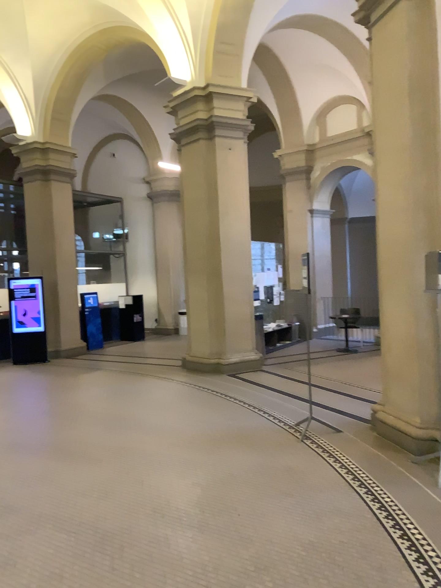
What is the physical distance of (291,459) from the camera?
417cm

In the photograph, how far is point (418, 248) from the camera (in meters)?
4.23

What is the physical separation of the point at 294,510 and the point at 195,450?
1371mm

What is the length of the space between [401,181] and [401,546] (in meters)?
2.91

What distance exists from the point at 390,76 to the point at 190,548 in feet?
13.6

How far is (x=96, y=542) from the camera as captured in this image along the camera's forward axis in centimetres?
301

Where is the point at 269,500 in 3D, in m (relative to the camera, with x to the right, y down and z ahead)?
(0.35, 1.51, 3.45)

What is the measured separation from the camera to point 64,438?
4.91m

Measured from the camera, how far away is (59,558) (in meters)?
2.86

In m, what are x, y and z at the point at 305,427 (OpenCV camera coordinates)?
(0.87, 1.41, 4.94)

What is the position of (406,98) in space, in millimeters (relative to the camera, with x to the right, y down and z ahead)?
(1615, -1631, 4223)

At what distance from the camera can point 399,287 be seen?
4422mm

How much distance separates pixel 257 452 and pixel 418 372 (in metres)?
1.58

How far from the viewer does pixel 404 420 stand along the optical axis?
4.41m

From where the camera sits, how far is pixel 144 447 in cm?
458

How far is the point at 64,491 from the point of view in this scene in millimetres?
3730
